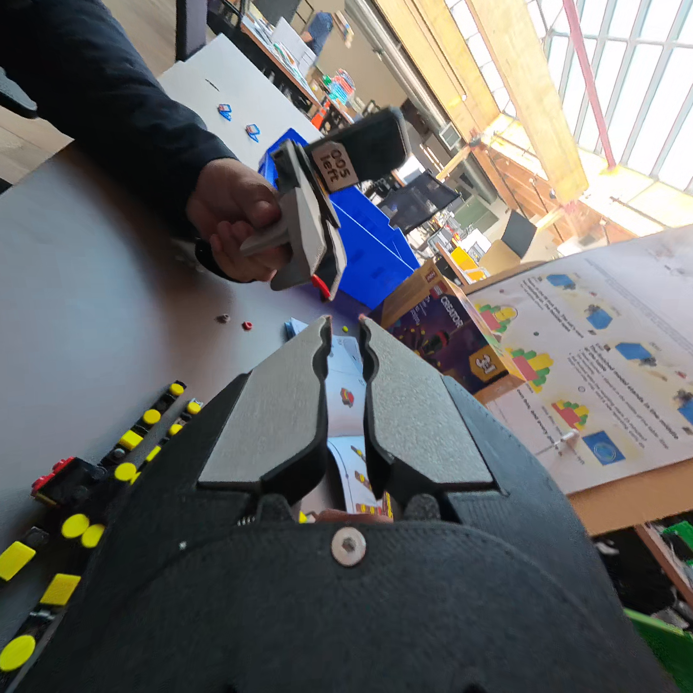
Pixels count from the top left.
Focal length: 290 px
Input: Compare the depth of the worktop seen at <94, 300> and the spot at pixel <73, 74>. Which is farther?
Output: the spot at pixel <73, 74>
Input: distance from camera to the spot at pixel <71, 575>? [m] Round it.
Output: approx. 0.11 m
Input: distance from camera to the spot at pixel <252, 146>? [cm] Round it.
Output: approx. 61 cm
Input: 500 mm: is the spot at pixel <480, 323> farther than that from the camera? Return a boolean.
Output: false
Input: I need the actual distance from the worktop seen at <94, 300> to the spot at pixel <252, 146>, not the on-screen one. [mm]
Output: approx. 569 mm
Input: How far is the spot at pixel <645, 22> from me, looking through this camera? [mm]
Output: approx. 4177 mm
